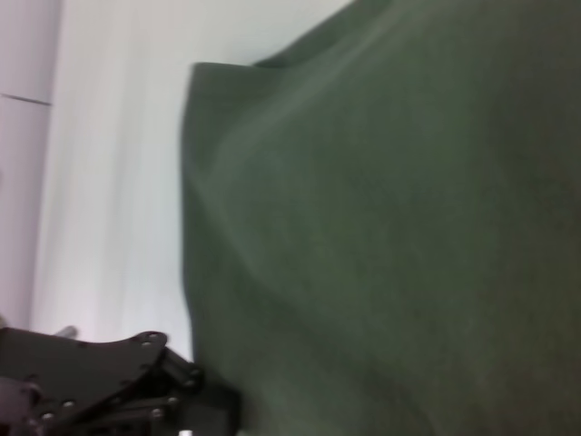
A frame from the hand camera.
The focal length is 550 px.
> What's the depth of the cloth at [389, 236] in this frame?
24.1cm
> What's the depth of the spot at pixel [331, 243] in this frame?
26.7cm
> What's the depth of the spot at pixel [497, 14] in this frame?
21.0cm
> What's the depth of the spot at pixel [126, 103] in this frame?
53.6cm
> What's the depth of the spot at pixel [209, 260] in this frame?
34.5cm
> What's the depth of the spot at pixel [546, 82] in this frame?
19.2cm
